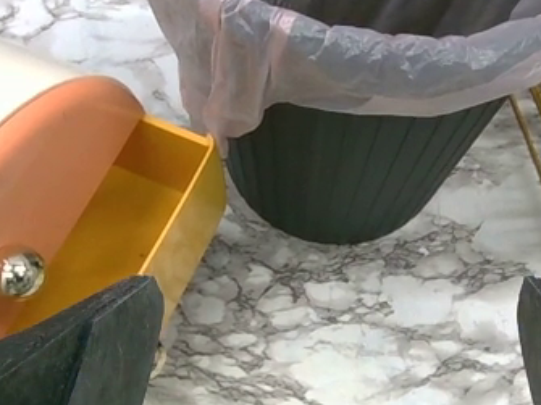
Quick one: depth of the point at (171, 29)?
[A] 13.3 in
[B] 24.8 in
A

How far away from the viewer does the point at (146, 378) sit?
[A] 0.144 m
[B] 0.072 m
A

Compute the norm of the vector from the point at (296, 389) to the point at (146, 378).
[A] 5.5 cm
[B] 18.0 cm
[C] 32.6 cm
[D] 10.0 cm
C

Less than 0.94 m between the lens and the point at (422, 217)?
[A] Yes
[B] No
A

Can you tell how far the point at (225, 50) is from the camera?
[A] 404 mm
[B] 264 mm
B

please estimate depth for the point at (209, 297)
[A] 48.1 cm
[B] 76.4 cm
A

